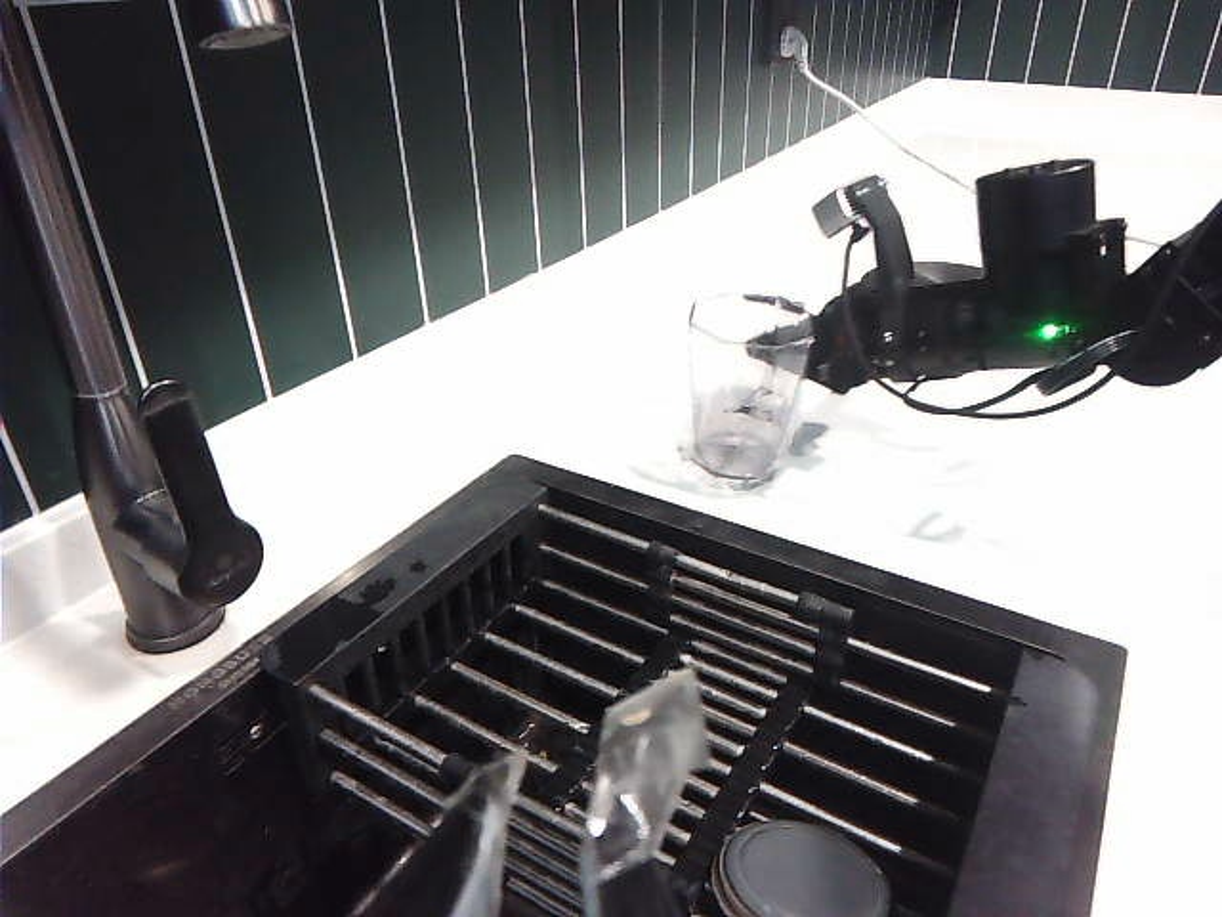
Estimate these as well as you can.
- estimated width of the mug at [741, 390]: 0.07 metres
